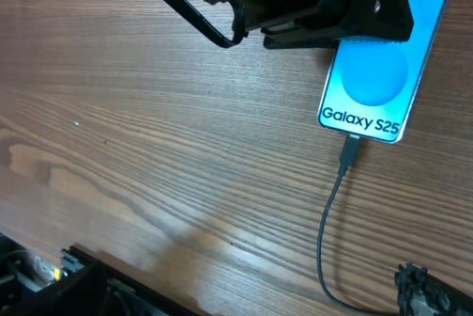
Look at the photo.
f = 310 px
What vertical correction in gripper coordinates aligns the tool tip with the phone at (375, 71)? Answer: It's 0.042 m up.
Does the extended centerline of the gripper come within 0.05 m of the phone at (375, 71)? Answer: No.
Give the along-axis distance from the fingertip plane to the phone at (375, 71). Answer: 0.180 m along the approach axis.
